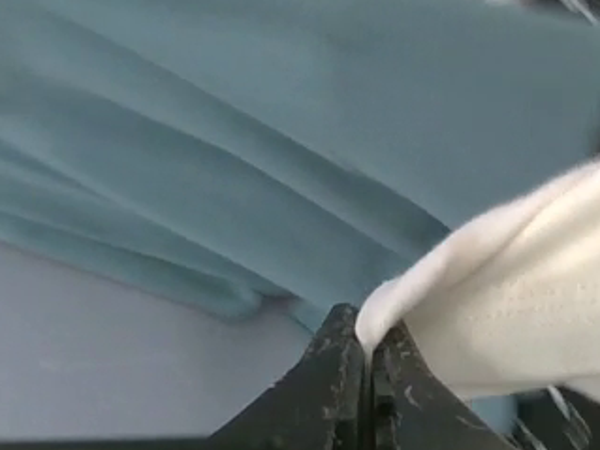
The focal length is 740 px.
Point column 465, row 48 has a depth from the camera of 14.1 inches.
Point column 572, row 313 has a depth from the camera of 5.8 inches.
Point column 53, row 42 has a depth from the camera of 12.9 inches.
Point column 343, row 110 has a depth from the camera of 13.1 inches.
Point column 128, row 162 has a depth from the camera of 17.2 inches.
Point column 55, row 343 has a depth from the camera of 22.8 inches.
